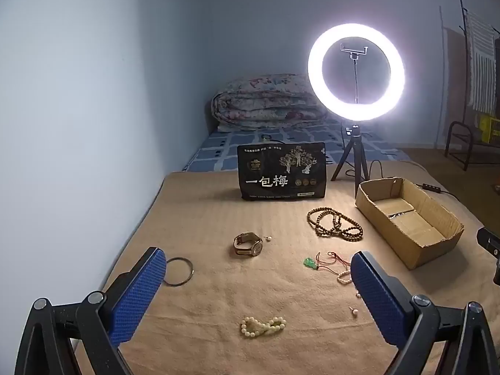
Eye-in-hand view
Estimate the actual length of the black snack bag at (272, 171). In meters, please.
0.24 meters
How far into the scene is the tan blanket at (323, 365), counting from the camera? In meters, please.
0.23 meters
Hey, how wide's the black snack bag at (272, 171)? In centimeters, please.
15 centimeters
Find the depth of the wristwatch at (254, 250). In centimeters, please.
44 centimeters
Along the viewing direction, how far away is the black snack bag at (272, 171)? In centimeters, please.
60 centimeters
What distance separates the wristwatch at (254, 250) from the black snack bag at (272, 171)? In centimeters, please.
24 centimeters
